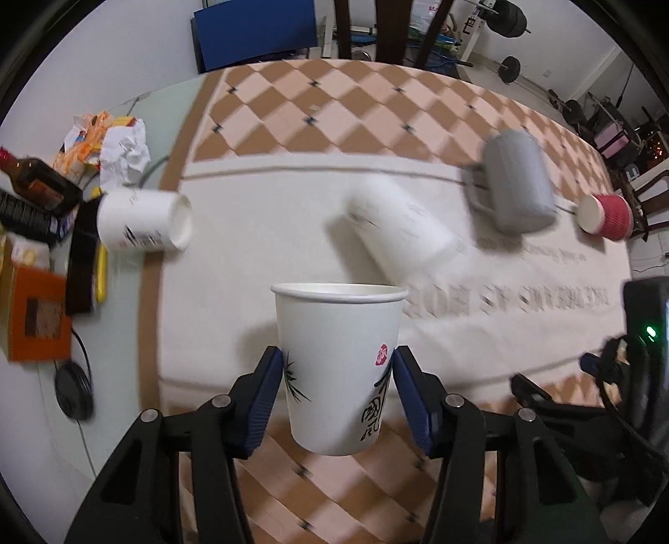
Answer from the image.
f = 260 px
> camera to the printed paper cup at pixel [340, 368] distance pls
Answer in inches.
Around 4.1 in
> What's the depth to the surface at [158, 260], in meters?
Around 0.243 m
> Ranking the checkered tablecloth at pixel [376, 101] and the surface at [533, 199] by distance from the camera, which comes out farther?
The checkered tablecloth at pixel [376, 101]
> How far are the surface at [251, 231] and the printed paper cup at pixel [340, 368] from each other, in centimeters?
Around 19.7 cm
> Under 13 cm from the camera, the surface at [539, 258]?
No
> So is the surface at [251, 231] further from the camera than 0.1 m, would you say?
Yes
